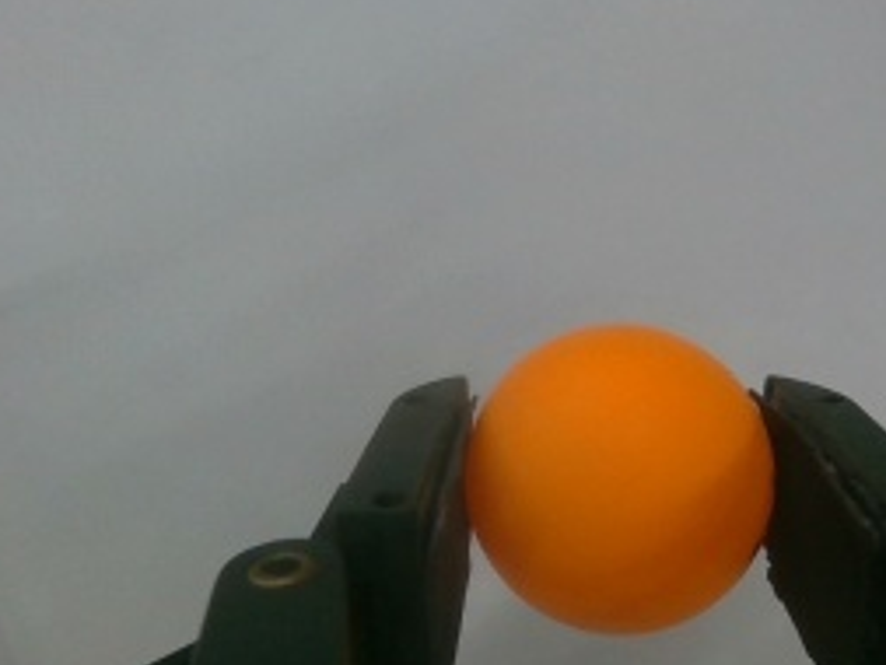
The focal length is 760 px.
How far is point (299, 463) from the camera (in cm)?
17.7
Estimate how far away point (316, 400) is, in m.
0.184
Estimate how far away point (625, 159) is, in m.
0.222
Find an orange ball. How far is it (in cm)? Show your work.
Location: (618, 460)
Opposite edges: (513, 373), (726, 586)
Apparent span = sqrt((726 - 513)^2 + (586 - 373)^2) = 301 px
True span: about 3.5 cm
Distance = focal length * true span / apparent span = 760 * 3.5 / 301 = 8.8 cm
